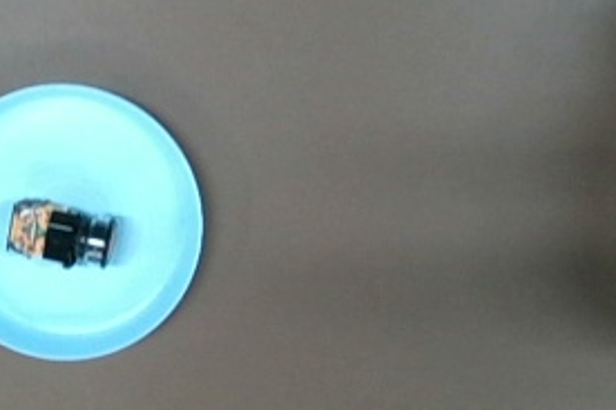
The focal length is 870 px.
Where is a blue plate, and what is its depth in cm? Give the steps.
Location: (77, 145)
Edge pixels: (63, 85), (63, 359)
Size in pixels = 359 - 85 = 274 px
Real size ≈ 18.7 cm
Distance = focal length · real size / size in pixels = 870 · 18.7 / 274 = 59.4 cm
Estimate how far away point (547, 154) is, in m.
0.575
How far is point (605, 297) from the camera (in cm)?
58.5
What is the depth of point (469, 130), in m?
0.575
